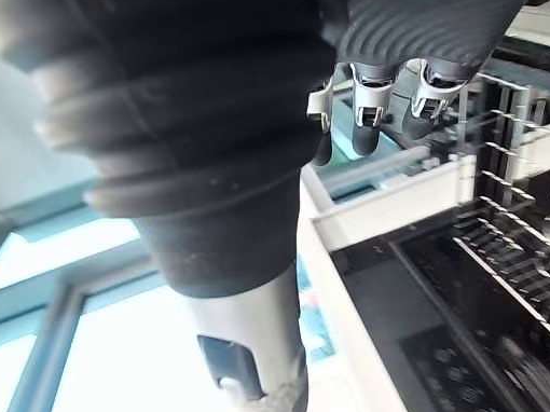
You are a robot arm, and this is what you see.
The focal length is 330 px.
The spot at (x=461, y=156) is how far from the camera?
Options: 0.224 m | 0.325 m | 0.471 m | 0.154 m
0.471 m
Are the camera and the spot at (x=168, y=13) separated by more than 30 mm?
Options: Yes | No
Yes
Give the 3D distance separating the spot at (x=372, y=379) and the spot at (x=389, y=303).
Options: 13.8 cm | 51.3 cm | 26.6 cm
13.8 cm
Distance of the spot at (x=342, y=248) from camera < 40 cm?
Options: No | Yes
No
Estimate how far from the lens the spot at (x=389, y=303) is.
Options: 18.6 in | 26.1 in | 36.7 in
18.6 in
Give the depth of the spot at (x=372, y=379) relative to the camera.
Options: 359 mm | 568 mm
359 mm
